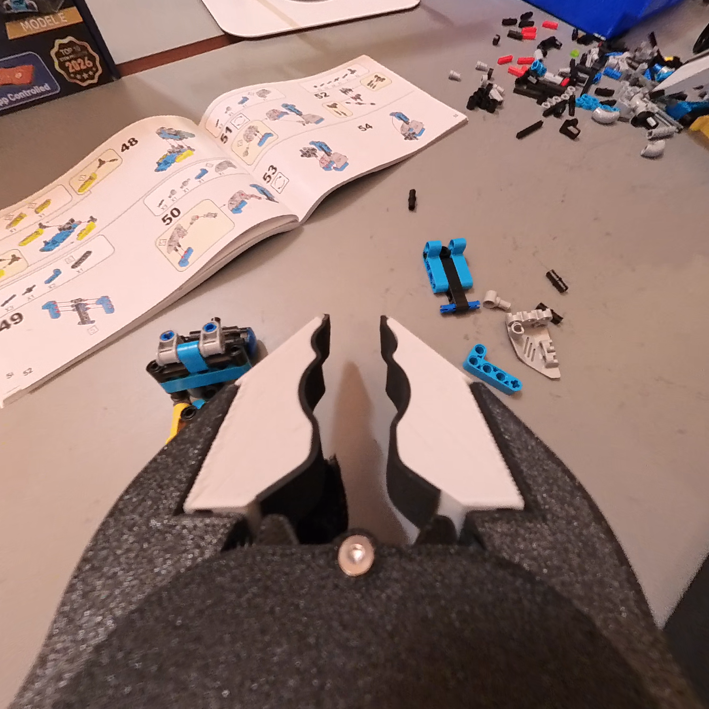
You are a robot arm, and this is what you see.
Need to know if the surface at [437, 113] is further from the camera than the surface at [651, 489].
Yes.

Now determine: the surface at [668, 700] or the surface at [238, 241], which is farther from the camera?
The surface at [238, 241].

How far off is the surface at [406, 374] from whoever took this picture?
Around 9.9 cm.

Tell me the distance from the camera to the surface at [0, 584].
Around 13.4 cm.

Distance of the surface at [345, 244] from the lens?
Around 21.1 cm.

